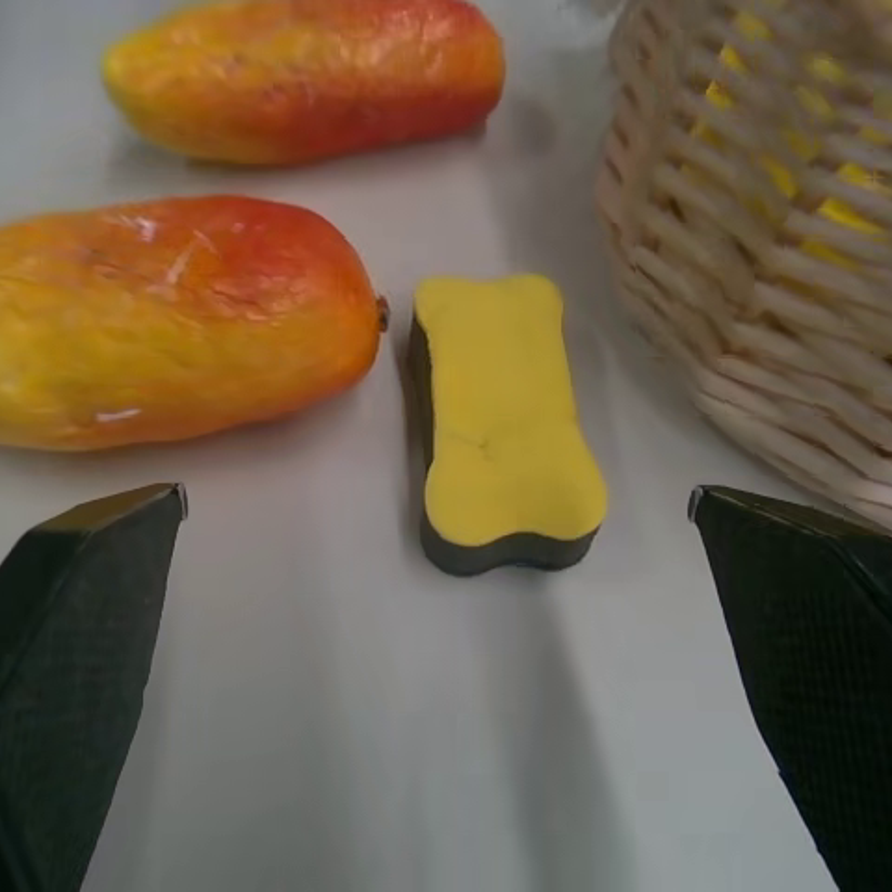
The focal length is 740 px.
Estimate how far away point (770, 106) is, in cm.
12.8
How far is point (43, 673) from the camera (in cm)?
6.3
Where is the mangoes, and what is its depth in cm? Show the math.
Pixel: (119, 316)
Edges: (97, 209), (129, 445)
Apparent size = √((129 - 97)² + (445 - 209)²) = 238 px
Physical size ≈ 5.0 cm
Depth = focal length · physical size / apparent size = 740 · 5.0 / 238 = 15.5 cm
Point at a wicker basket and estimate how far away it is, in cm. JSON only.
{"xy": [814, 279], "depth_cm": 13.8}
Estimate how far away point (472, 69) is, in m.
0.21
